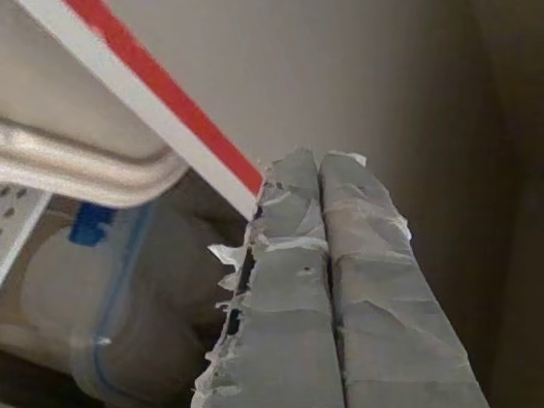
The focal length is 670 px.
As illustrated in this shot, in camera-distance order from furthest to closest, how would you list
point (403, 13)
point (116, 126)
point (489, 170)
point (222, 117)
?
point (489, 170), point (403, 13), point (116, 126), point (222, 117)

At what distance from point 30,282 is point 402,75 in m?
0.319

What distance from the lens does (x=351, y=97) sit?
1.097 feet

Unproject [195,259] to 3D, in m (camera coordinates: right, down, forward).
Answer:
(-0.066, 0.048, 0.567)

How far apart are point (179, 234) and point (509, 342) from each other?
1.094 feet

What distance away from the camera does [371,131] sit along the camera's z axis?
1.185ft

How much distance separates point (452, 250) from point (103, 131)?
29.4cm

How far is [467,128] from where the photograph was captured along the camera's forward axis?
1.675 ft

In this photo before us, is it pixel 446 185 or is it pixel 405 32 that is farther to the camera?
pixel 446 185

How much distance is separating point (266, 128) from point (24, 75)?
0.102m

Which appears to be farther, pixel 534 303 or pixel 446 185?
pixel 534 303

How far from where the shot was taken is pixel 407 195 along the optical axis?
41.7cm

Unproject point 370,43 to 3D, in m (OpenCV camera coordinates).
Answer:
(0.050, -0.083, 0.348)

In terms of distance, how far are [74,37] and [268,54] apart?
96 mm

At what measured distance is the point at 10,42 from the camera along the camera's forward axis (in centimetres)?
26.4

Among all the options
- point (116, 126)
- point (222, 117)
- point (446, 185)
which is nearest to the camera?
point (222, 117)

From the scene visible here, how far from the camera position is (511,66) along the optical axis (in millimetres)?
549

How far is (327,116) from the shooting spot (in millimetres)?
314

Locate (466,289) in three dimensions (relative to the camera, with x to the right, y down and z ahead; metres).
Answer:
(0.157, 0.070, 0.544)

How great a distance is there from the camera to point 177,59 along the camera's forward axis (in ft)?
0.718

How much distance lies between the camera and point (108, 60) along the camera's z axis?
0.198m

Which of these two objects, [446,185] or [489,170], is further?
[489,170]

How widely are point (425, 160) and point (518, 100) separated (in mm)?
196
